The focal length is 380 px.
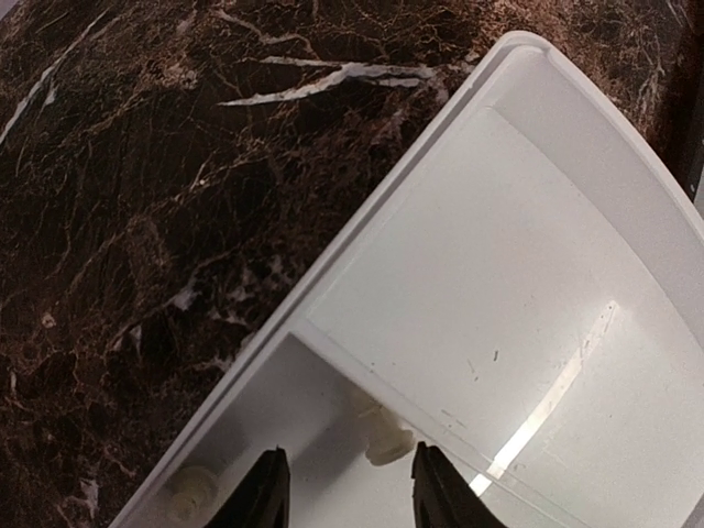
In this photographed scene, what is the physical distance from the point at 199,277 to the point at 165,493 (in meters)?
0.081

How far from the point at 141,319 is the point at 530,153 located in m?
0.148

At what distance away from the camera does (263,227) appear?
0.390ft

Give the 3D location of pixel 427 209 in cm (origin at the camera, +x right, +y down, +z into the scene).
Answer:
(2.7, -1.8, 11.7)

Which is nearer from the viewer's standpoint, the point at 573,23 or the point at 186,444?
the point at 186,444

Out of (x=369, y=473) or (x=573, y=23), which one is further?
(x=573, y=23)

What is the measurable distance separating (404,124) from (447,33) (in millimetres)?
48

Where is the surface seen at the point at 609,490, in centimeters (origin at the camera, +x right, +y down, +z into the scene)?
(11.5, 9.7, 11.4)

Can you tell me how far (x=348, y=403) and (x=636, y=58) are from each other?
21.3 cm

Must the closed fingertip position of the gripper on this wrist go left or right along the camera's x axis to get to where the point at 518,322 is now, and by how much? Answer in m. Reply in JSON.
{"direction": "right", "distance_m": 0.056}

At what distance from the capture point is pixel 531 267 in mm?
118

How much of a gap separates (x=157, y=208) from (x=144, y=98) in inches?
1.78

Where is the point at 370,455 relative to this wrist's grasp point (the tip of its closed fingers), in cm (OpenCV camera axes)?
(0.6, 0.8, 1.9)

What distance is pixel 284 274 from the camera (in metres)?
0.118

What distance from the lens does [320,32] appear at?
125mm

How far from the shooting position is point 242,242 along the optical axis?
0.388 ft

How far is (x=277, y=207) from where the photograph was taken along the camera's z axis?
11.9 centimetres

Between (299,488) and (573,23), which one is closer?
(299,488)

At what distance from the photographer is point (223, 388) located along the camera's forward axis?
114mm

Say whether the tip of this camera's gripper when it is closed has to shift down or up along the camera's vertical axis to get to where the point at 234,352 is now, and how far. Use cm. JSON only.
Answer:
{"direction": "up", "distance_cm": 2.6}

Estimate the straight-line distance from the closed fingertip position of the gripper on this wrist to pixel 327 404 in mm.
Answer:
24

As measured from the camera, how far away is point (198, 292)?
116mm

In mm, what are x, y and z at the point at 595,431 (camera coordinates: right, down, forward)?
(99, 65, 115)

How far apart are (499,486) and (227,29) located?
20.0cm

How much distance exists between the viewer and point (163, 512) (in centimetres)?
10.8
